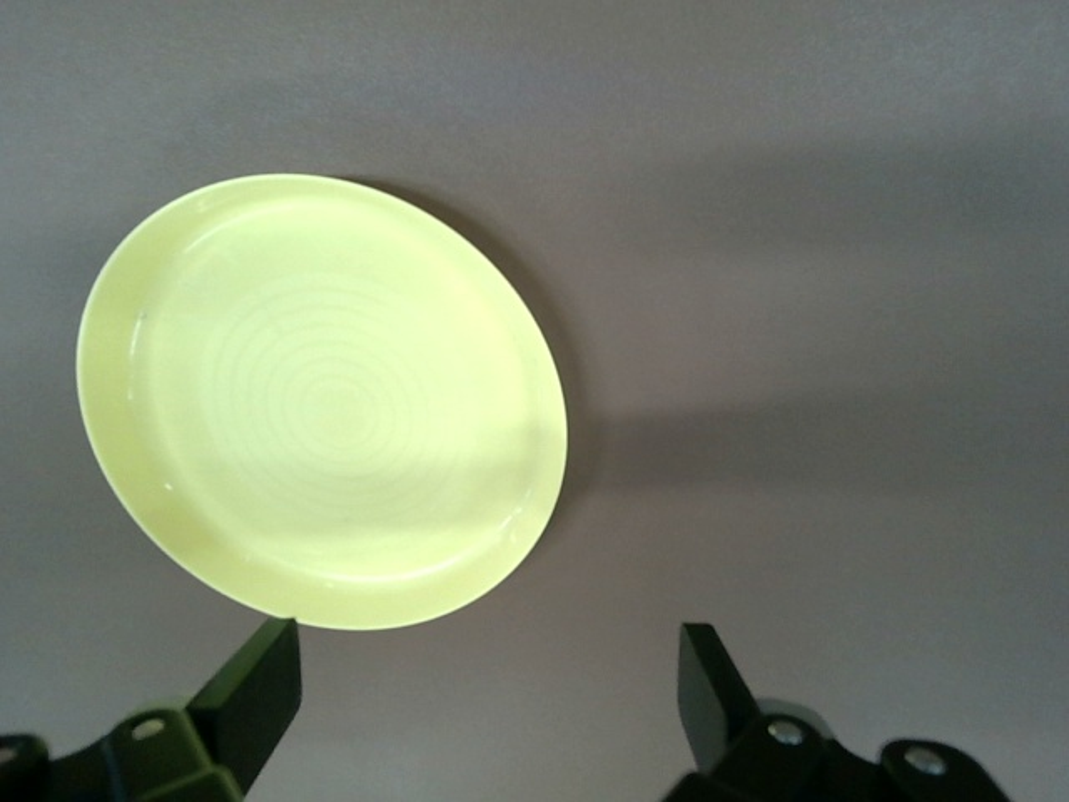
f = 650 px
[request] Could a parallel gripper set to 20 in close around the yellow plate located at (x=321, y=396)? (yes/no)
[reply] yes
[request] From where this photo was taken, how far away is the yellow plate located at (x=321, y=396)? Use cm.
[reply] about 25.1 cm
